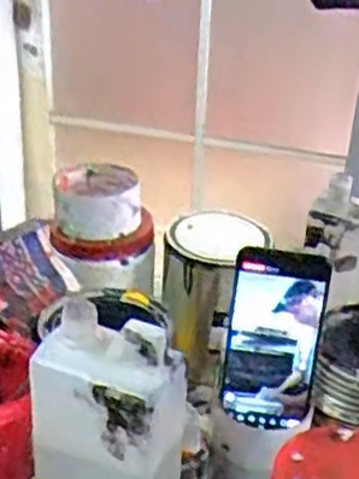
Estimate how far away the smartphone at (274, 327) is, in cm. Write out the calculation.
Edges: (284, 250), (260, 427)
Real span parallel to the image plane: about 14.7 cm
Apparent span = sqrt((284 - 260)^2 + (427 - 250)^2) = 179 px
Focal length: about 800 px
Distance from the camera = focal length * real span / apparent span = 800 * 14.7 / 179 = 65.7 cm
